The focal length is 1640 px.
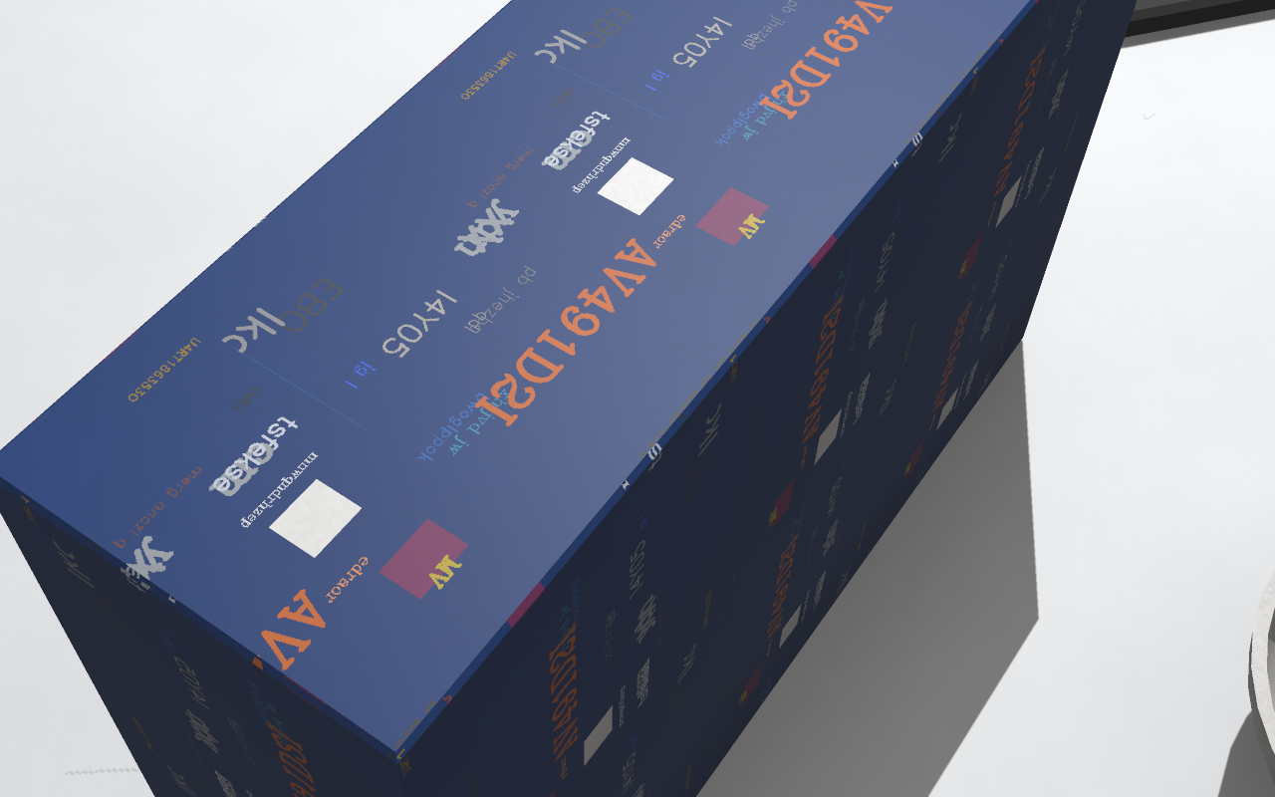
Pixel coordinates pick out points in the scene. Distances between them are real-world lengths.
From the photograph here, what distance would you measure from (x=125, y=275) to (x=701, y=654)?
0.21 meters

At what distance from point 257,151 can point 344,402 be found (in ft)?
0.85

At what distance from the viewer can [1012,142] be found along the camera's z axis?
294mm

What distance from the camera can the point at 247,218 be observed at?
43.4 centimetres

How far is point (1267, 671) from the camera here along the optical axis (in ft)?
1.10

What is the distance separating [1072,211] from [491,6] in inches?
7.04

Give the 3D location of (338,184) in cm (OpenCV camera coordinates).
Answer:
(-4.2, -3.0, 23.2)

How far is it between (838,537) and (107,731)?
159mm

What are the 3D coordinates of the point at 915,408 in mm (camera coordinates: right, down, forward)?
(57, 2, 339)

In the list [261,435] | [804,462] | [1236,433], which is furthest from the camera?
[1236,433]

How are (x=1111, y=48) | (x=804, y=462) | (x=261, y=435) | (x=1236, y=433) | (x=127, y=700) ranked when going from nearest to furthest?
(x=261, y=435) < (x=127, y=700) < (x=804, y=462) < (x=1111, y=48) < (x=1236, y=433)

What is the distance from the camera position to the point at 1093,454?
395 millimetres

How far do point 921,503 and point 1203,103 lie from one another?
16.6cm

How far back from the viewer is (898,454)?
1.141ft

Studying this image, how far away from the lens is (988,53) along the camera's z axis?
0.824 feet

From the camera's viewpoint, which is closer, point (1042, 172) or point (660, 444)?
point (660, 444)

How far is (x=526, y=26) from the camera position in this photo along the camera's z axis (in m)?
0.25

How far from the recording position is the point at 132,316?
414mm

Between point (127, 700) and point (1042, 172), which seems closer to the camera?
point (127, 700)

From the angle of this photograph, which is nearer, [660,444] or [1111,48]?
[660,444]

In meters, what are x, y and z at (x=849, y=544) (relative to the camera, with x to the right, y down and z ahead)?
(0.045, 0.031, 0.349)

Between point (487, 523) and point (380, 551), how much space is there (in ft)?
0.04

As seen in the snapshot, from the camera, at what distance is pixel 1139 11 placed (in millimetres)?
476
